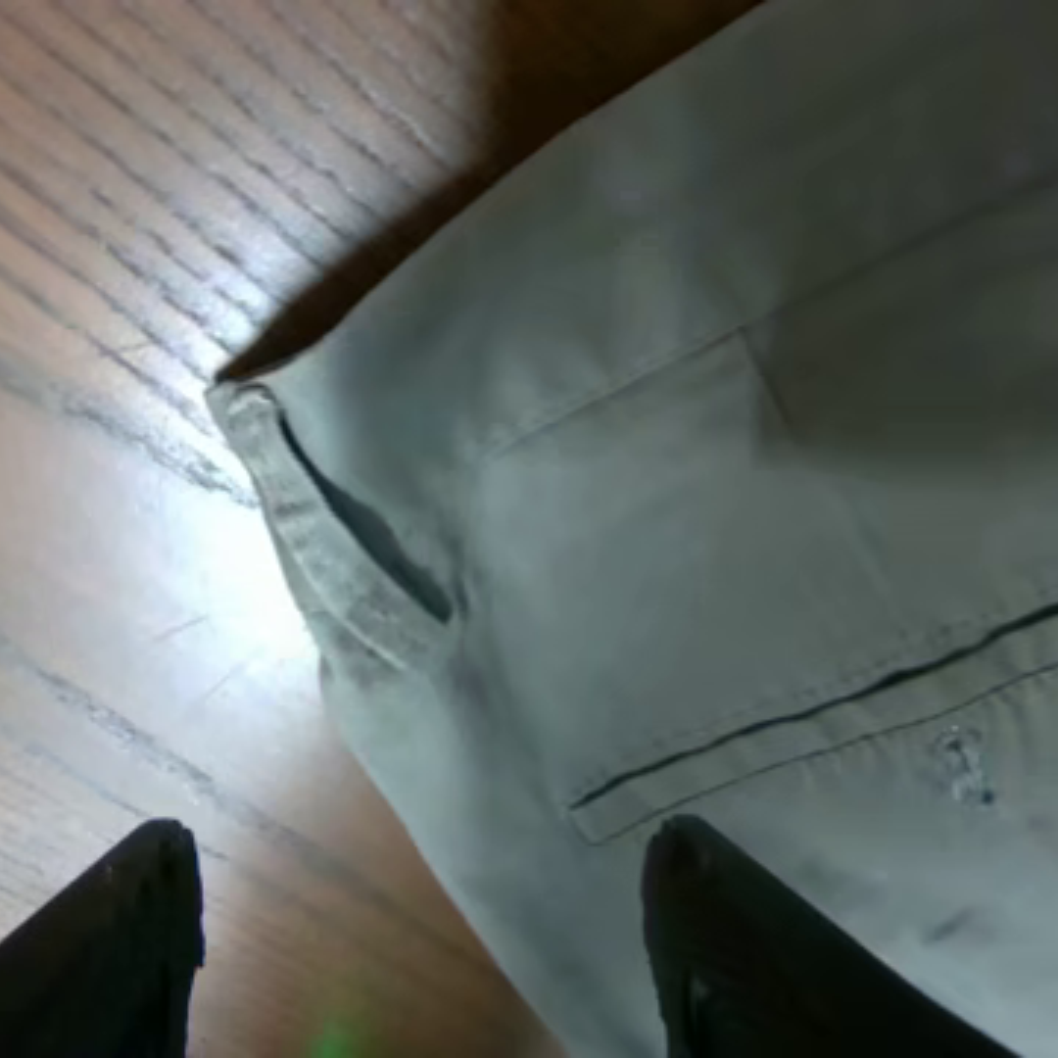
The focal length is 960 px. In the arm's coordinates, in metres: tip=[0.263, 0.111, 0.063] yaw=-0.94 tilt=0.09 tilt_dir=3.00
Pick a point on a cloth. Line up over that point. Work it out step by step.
Cloth: pixel (806, 468)
Going straight down, the gripper lands at: (448, 514)
Offset right in the image ~ 0.056 m
Offset up in the image ~ 0.011 m
Image right, in the arm's axes = (cos(yaw), sin(yaw)) = (cos(-0.94), sin(-0.94)) = (0.590, -0.808)
Image up, in the arm's axes = (-sin(yaw), cos(yaw)) = (0.808, 0.590)
Move = offset right * image right + offset up * image up = 0.056 * (0.590, -0.808) + 0.011 * (0.808, 0.590) = (0.042, -0.039) m
New position = tip + move = (0.263, 0.111) + (0.042, -0.039) = (0.305, 0.072) m
Distance to move = sqrt(0.042**2 + (-0.039)**2) = 0.057 m
Lined up already (within 0.02 m)? 0.057 >= 0.02, so no
